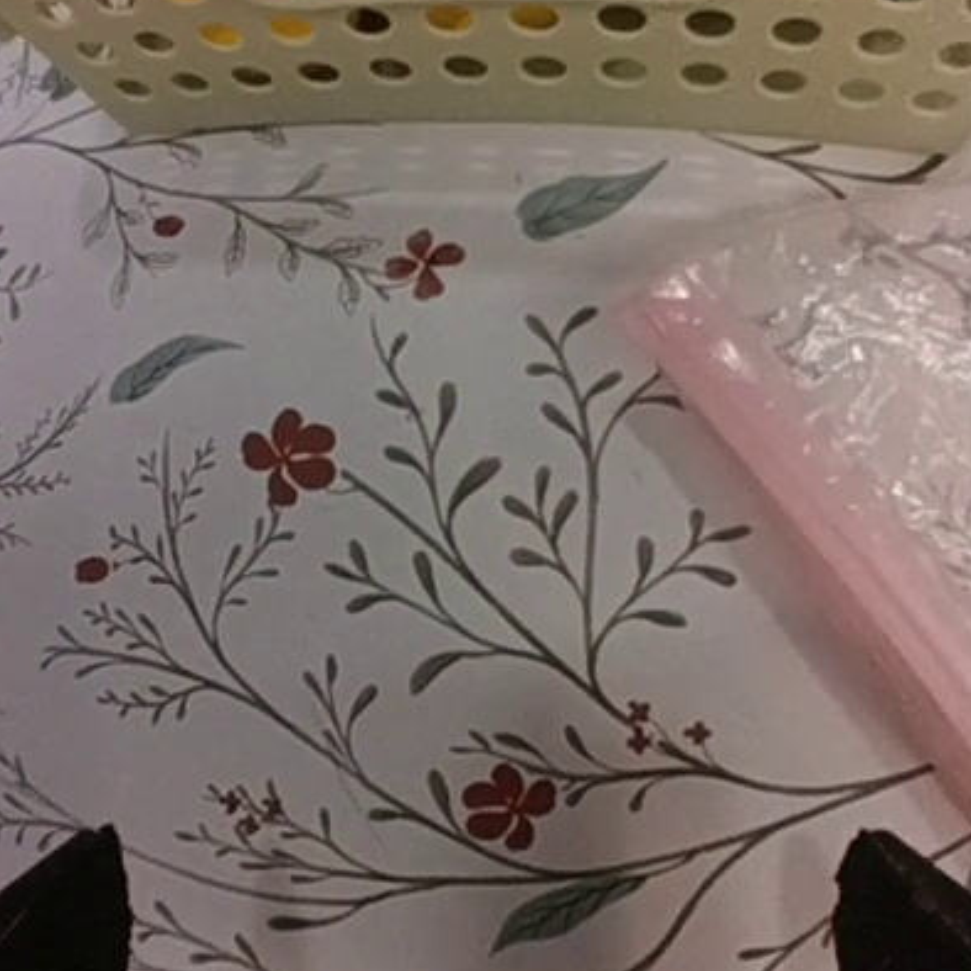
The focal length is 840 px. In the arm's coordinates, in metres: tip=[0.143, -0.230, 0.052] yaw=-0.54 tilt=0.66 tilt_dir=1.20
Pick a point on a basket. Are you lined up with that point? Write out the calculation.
Basket: pixel (878, 13)
Where the gripper would land if lowered vertically: (519, 811)
Gap right in the image ~ 0.063 m
Gap up in the image ~ 0.123 m
Image right, in the arm's axes = (cos(yaw), sin(yaw)) = (cos(-0.54), sin(-0.54)) = (0.858, -0.514)
Image up, in the arm's axes = (-sin(yaw), cos(yaw)) = (0.514, 0.858)
Move = gap right * image right + gap up * image up = 0.063 * (0.858, -0.514) + 0.123 * (0.514, 0.858) = (0.117, 0.073) m
Target = tip + move = (0.143, -0.230) + (0.117, 0.073) = (0.260, -0.157) m
Distance to move = sqrt(0.117**2 + 0.073**2) = 0.138 m
Lined up (within 0.02 m)? 0.138 >= 0.02, so no
